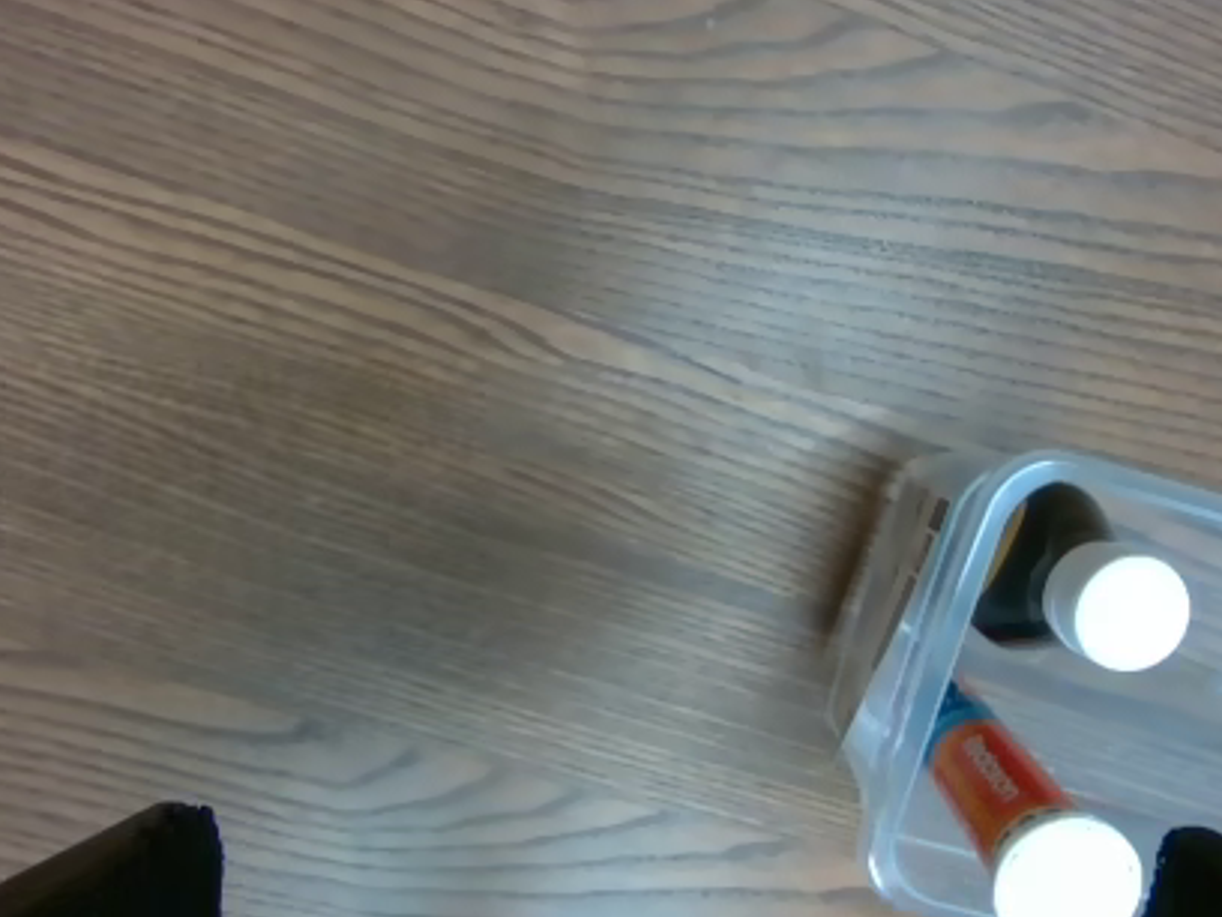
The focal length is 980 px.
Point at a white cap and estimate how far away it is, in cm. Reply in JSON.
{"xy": [1112, 591], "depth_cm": 23.8}
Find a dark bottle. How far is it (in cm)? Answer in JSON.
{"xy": [1058, 519], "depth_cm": 28.0}
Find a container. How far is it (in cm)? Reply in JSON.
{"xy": [1199, 741], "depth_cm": 37.7}
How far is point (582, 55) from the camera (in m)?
0.312
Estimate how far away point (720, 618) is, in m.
0.350
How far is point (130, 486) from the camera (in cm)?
32.2
